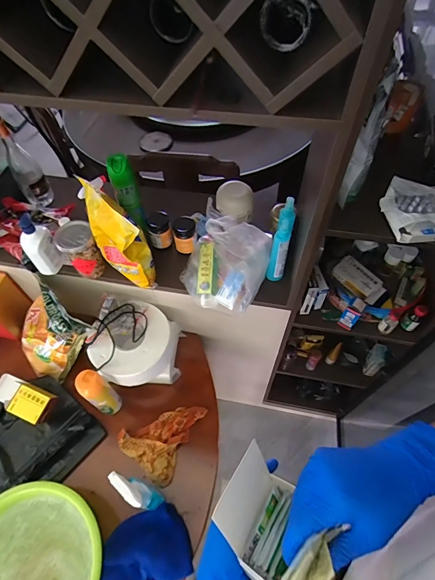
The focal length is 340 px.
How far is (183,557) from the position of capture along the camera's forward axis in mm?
770

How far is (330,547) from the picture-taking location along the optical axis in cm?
28.6

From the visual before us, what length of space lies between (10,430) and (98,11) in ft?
3.30

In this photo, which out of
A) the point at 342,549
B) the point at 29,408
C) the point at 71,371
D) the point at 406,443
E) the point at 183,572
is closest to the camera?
the point at 342,549

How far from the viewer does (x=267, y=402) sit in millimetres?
1596

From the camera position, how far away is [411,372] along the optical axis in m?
1.13

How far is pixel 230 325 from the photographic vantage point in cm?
104.4

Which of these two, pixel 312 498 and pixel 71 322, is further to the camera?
pixel 71 322

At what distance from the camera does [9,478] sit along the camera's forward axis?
2.924 feet

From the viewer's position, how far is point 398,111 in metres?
0.73

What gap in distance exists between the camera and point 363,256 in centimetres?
102.7

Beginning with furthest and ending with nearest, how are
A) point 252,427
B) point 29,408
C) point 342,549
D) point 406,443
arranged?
1. point 252,427
2. point 29,408
3. point 406,443
4. point 342,549

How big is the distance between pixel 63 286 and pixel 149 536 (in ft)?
2.28

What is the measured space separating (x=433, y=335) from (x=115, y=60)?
3.135 ft

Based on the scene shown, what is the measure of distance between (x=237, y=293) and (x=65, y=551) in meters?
0.71

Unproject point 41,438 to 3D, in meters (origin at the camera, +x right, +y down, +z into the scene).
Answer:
(-0.493, 0.415, 0.957)

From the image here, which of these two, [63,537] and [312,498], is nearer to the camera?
[312,498]

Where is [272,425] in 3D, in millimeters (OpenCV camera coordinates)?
(259, 644, 1626)

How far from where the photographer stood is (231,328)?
3.490ft

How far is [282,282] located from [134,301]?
423mm

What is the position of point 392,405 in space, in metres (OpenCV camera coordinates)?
(0.650, 0.427, 1.269)

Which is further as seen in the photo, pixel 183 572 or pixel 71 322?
pixel 71 322

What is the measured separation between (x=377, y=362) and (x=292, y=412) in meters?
0.56
